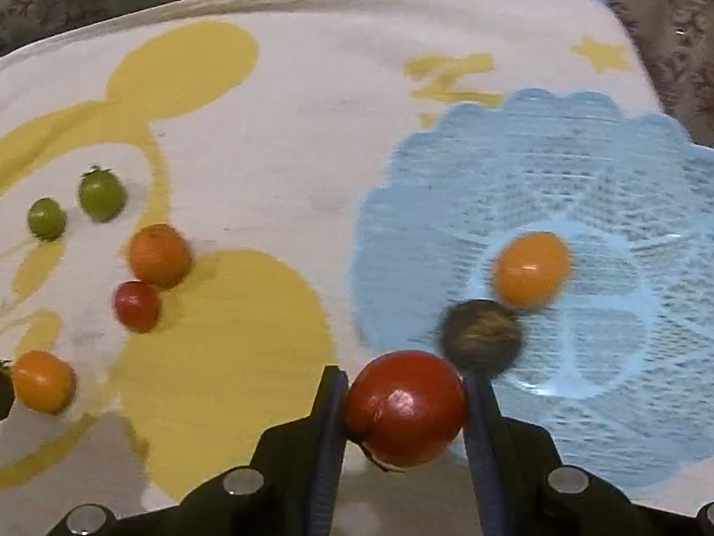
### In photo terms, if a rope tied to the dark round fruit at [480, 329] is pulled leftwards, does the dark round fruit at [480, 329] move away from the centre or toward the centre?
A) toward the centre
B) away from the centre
A

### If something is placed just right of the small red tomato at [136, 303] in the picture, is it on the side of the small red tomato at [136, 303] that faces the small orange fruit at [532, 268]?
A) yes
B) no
A

